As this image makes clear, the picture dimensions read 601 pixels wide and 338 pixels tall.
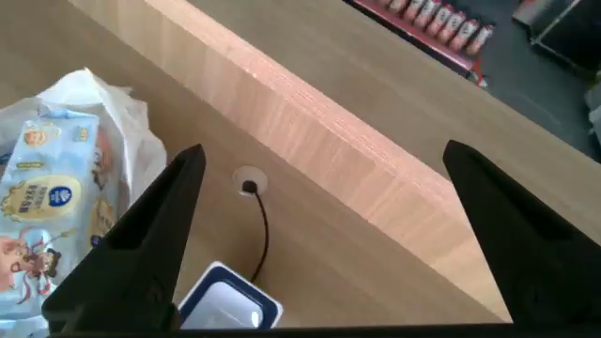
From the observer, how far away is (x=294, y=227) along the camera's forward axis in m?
0.48

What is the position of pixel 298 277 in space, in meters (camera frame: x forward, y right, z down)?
(0.431, -0.001, 0.152)

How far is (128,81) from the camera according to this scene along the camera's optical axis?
548 mm

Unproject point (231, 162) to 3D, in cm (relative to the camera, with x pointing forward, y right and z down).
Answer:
(52.1, -11.4, -1.1)

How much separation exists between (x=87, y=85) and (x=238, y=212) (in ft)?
0.81

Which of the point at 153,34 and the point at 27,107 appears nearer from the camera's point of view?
the point at 27,107

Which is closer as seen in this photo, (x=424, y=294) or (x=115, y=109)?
(x=115, y=109)

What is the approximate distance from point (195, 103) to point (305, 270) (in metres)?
0.36

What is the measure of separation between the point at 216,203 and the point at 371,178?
23.6 cm

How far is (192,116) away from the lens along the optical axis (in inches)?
21.74

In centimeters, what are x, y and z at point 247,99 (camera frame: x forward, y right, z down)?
(51.4, -8.6, -11.6)

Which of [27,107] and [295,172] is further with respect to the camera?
[295,172]

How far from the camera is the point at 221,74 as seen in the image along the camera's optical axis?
51.7 centimetres

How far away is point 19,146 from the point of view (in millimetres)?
300

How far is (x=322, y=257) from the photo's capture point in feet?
1.51

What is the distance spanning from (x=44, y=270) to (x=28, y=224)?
4.4 cm

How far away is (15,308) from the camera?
0.23m

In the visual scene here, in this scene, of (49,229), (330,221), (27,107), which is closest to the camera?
(49,229)

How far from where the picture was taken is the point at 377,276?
46.9 cm

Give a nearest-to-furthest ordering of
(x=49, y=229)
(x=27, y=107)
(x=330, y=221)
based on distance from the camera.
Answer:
1. (x=49, y=229)
2. (x=27, y=107)
3. (x=330, y=221)

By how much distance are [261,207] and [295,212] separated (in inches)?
2.22

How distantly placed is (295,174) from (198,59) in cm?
26.0

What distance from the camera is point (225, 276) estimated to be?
33.3 centimetres
